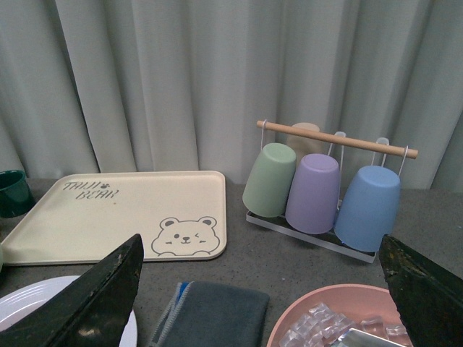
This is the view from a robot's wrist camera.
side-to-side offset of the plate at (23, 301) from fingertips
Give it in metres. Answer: Looks like 0.292m left.
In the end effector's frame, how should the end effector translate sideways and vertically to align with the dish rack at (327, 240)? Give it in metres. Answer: You'd move 0.150m right and 0.261m down.
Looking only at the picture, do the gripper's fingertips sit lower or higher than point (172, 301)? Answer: The gripper's fingertips are higher in the picture.
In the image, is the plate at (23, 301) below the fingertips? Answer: Yes.
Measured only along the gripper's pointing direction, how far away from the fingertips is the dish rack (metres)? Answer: 0.286m more.
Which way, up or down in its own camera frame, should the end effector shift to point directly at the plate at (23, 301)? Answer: Down.
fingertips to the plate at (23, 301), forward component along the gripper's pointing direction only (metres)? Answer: It's 0.175m.
